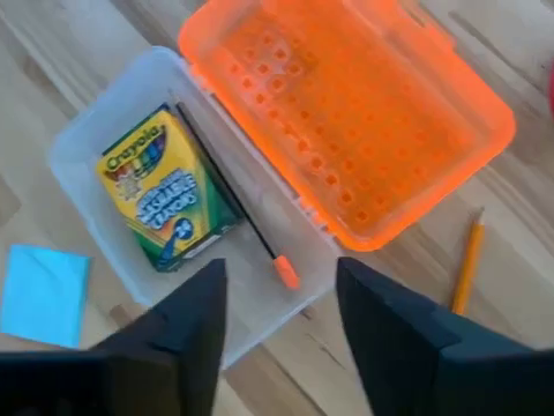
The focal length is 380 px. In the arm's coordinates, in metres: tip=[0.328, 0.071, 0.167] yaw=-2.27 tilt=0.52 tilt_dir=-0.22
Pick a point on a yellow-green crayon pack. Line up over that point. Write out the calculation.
Yellow-green crayon pack: at (156, 190)
Going straight down, the gripper lands at: (326, 258)
Offset right in the picture ≈ -0.118 m
Offset up in the picture ≈ 0.049 m
Picture right, in the arm's axes = (cos(yaw), sin(yaw)) = (cos(-2.27), sin(-2.27)) = (-0.644, -0.765)
Picture up, in the arm's axes = (-sin(yaw), cos(yaw)) = (0.765, -0.644)
Move = offset right × picture right + offset up × picture up = -0.118 × (-0.644, -0.765) + 0.049 × (0.765, -0.644) = (0.113, 0.059) m
New position = tip + move = (0.328, 0.071) + (0.113, 0.059) = (0.441, 0.130) m
Distance to move = √(0.113² + 0.059²) = 0.127 m
Lined up before moving (within 0.02 m)? 0.127 ≥ 0.02, so no
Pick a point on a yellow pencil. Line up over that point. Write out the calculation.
Yellow pencil: at (466, 265)
Going straight down, the gripper lands at: (326, 258)
Offset right in the picture ≈ 0.094 m
Offset up in the picture ≈ -0.005 m
Picture right, in the arm's axes = (cos(yaw), sin(yaw)) = (cos(-2.27), sin(-2.27)) = (-0.644, -0.765)
Picture up, in the arm's axes = (-sin(yaw), cos(yaw)) = (0.765, -0.644)
Move = offset right × picture right + offset up × picture up = 0.094 × (-0.644, -0.765) + (-0.005) × (0.765, -0.644) = (-0.064, -0.069) m
New position = tip + move = (0.328, 0.071) + (-0.064, -0.069) = (0.264, 0.002) m
Distance to move = √((-0.064)² + (-0.069)²) = 0.094 m
Lined up before moving (within 0.02 m)? 0.094 ≥ 0.02, so no
